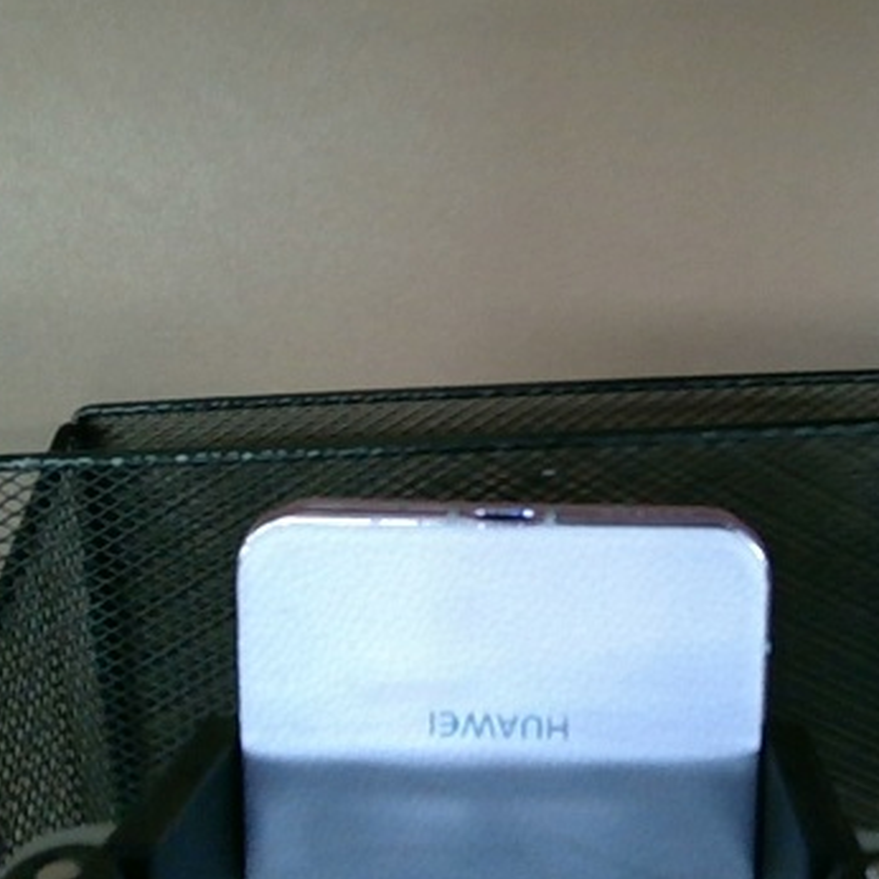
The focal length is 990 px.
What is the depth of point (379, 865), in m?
0.140
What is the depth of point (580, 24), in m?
0.243
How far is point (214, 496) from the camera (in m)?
0.249
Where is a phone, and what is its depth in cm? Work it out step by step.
Pixel: (501, 702)
Edge pixels: (245, 753), (758, 753)
Apparent size = 758 - 245 = 513 px
Real size ~ 7.3 cm
Distance from the camera = focal length * real size / apparent size = 990 * 7.3 / 513 = 14.1 cm
